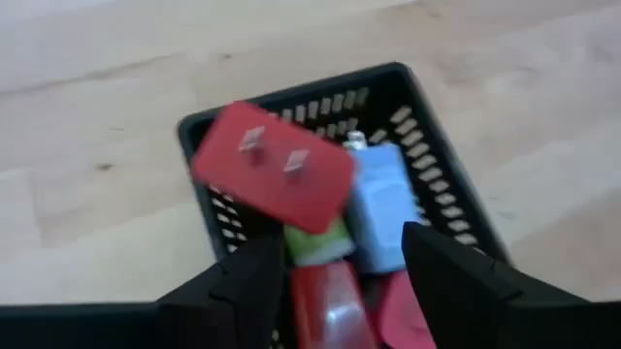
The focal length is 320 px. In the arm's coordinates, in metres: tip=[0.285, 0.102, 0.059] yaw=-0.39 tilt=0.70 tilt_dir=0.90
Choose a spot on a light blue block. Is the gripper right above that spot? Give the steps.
Light blue block: pixel (383, 218)
Where the gripper would land: (318, 243)
Gap right in the picture ≈ 0.027 m
Gap up in the picture ≈ 0.010 m
Picture right, in the arm's axes = (cos(yaw), sin(yaw)) = (cos(-0.39), sin(-0.39)) = (0.925, -0.380)
Picture up, in the arm's axes = (-sin(yaw), cos(yaw)) = (0.380, 0.925)
Move = gap right × picture right + gap up × picture up = 0.027 × (0.925, -0.380) + 0.010 × (0.380, 0.925) = (0.029, -0.001) m
Target = tip + move = (0.285, 0.102) + (0.029, -0.001) = (0.314, 0.101) m
Length of the move = √(0.029² + (-0.001)²) = 0.029 m
Lined up (within 0.02 m)? 0.029 ≥ 0.02, so no
